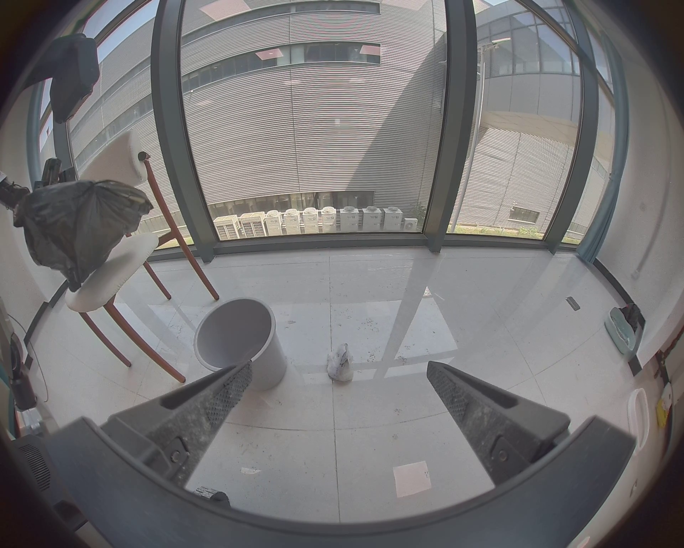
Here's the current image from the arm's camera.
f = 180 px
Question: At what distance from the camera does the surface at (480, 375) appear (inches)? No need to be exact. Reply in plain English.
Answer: The range from the camera to the surface at (480, 375) is 16 inches.

